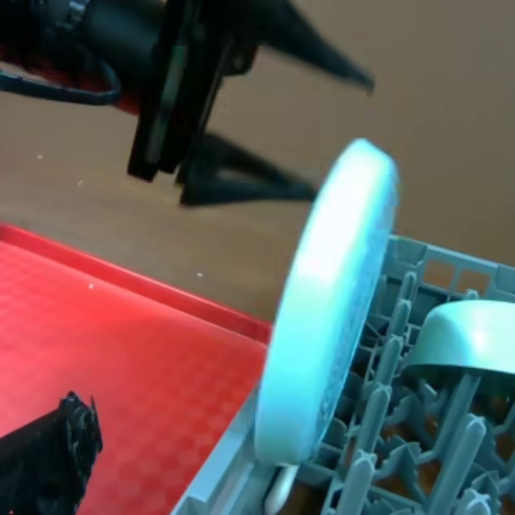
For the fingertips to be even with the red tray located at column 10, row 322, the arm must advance 25.8 cm.
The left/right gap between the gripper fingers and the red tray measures 26.1 cm to the left.
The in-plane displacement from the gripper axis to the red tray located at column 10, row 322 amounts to 26.1 cm to the left and 14.3 cm down.
